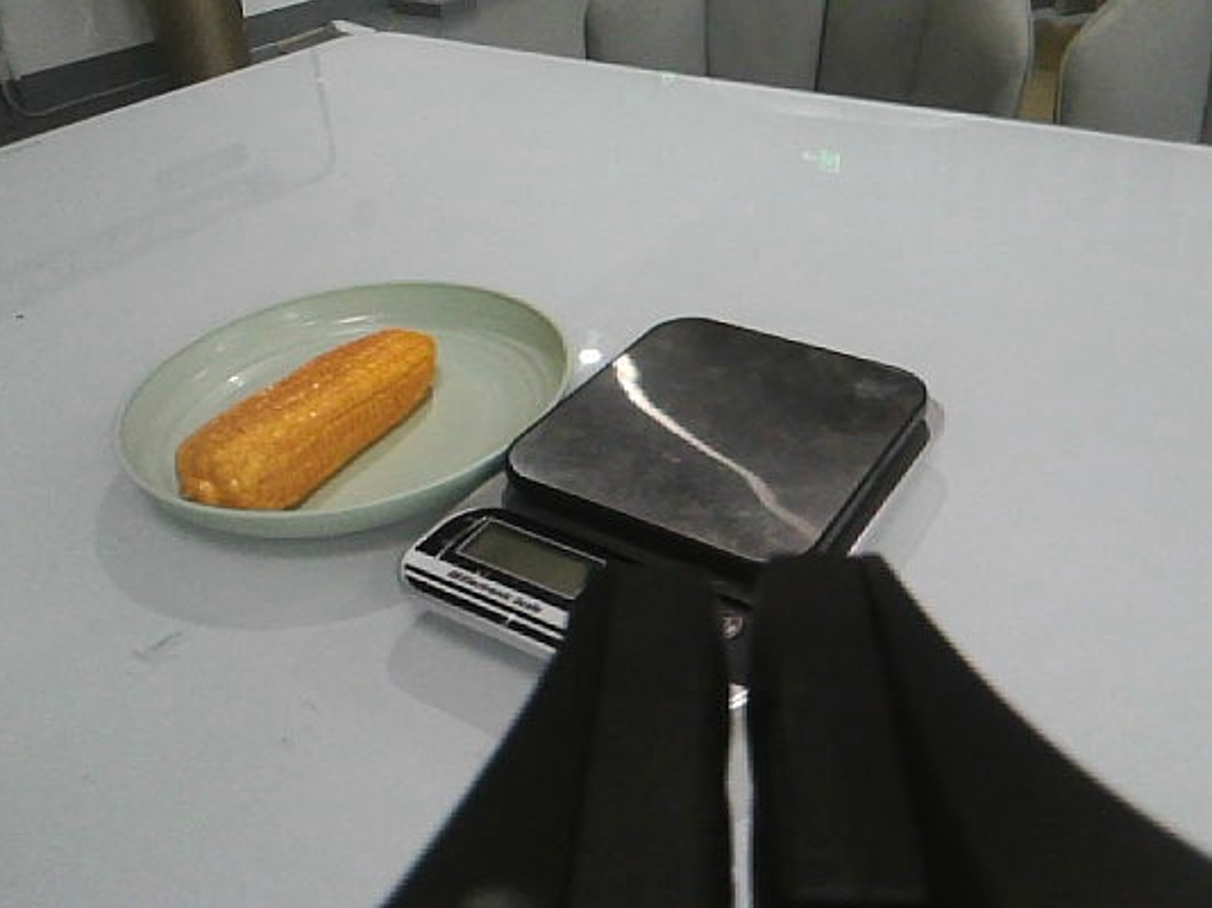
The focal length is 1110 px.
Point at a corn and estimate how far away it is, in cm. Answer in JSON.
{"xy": [259, 455], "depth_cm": 44.5}
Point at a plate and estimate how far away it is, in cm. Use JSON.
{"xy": [502, 368], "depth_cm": 55.6}
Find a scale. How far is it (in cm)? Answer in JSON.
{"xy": [725, 448], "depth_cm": 44.0}
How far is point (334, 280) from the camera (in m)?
0.671
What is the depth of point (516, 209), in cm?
75.8
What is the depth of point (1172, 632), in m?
0.406
